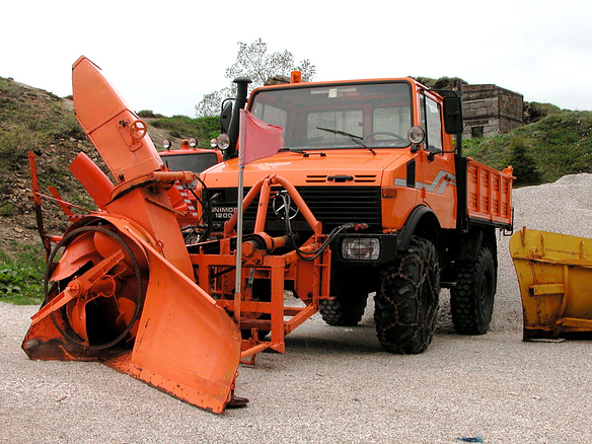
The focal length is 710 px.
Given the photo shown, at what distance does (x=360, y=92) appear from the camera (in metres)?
7.55

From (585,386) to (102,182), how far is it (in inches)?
161

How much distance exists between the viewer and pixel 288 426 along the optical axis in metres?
4.09

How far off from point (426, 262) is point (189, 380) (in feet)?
9.96

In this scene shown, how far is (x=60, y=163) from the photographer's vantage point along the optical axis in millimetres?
20526

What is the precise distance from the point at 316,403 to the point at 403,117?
144 inches

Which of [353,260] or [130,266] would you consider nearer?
[130,266]

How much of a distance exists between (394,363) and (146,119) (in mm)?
34251

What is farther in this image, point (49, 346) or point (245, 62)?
point (245, 62)

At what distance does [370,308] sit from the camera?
11857 mm

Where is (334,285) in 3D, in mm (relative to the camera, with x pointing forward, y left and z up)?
(6965, -373, -621)

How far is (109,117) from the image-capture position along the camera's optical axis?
18.2ft

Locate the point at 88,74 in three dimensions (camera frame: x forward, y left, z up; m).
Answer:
(5.62, 1.65, 1.17)

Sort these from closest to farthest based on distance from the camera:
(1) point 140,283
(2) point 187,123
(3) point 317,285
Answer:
1. (1) point 140,283
2. (3) point 317,285
3. (2) point 187,123

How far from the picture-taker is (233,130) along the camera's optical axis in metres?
7.90

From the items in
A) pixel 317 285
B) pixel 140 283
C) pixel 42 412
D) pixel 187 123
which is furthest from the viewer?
pixel 187 123

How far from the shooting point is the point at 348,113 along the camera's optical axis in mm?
7553

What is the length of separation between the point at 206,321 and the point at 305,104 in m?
3.63

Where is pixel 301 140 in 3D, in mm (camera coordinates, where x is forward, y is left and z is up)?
(7501, -59, 863)

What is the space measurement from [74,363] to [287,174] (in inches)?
99.8

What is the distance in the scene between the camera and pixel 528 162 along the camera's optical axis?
28.7 metres

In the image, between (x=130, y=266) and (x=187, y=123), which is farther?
(x=187, y=123)

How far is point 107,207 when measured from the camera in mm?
5532
